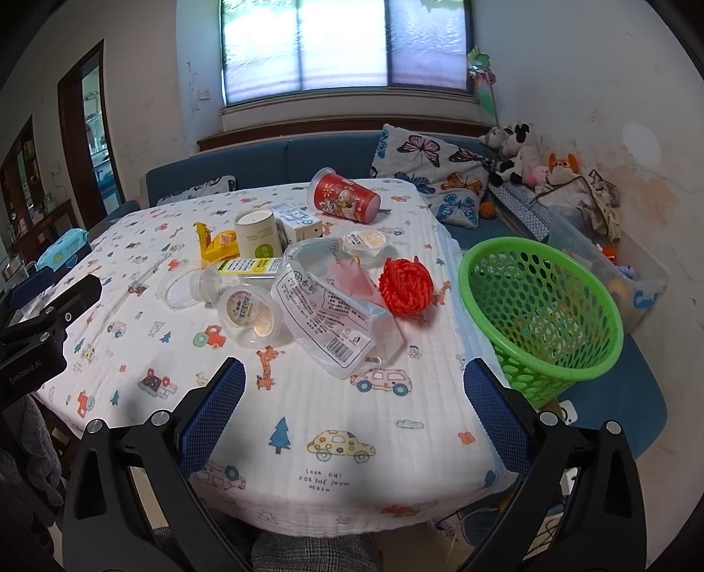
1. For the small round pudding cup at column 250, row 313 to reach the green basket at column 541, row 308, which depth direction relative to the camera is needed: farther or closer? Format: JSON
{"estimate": "farther"}
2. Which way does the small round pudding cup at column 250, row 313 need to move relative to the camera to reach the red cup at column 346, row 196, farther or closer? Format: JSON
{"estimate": "farther"}
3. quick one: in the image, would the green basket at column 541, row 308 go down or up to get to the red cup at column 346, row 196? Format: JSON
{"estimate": "up"}
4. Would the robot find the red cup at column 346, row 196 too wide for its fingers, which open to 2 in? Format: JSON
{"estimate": true}
